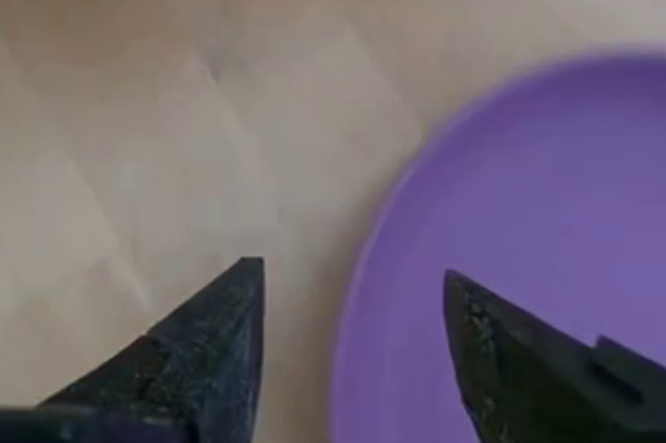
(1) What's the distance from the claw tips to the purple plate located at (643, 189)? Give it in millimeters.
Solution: 131 millimeters
